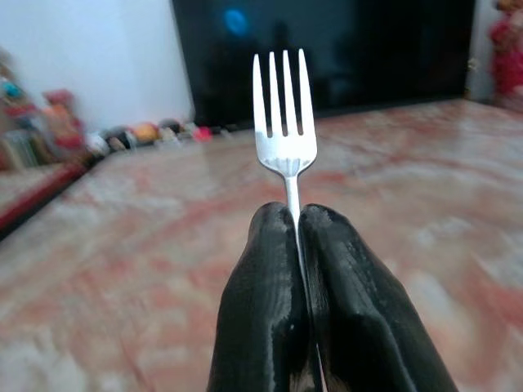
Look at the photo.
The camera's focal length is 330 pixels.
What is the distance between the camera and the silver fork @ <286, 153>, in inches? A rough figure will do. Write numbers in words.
five inches
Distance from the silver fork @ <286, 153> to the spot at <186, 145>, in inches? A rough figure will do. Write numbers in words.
thirty-one inches
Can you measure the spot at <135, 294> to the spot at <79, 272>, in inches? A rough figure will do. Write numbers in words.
four inches
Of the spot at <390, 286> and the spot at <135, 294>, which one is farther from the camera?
the spot at <135, 294>
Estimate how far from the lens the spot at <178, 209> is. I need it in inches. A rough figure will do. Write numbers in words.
nineteen inches
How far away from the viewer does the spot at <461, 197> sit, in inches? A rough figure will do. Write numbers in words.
fifteen inches
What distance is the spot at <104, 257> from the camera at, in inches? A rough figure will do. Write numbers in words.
fifteen inches
